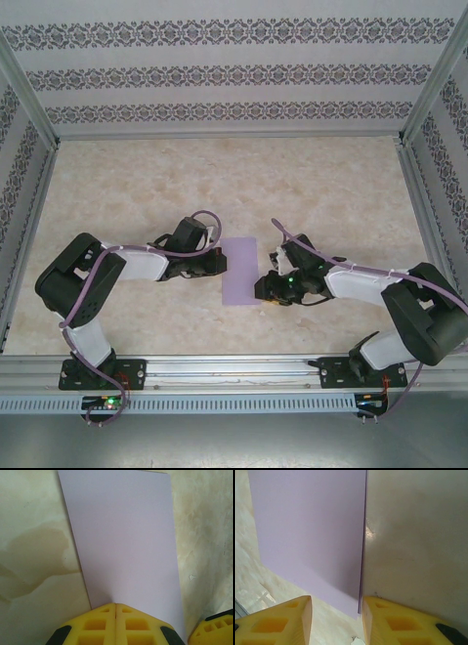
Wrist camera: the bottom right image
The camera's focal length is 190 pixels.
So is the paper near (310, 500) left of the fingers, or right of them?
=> left
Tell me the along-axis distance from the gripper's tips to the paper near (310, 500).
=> 1.1 inches
